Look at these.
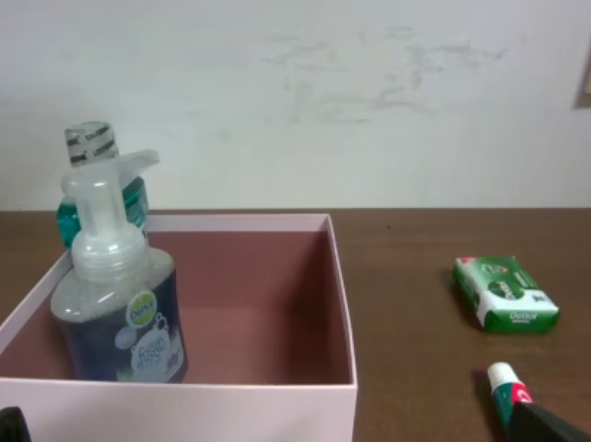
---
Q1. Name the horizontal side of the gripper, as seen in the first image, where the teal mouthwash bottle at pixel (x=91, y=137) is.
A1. left

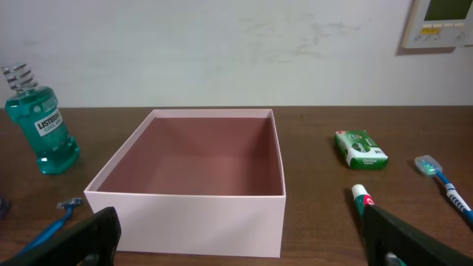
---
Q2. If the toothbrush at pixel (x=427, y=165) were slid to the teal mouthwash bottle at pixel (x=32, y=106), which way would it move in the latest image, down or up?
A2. up

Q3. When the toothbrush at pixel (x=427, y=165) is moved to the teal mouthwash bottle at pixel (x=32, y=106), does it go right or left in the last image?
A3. left

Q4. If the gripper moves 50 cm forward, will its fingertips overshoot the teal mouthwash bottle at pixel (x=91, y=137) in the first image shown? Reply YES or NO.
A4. YES

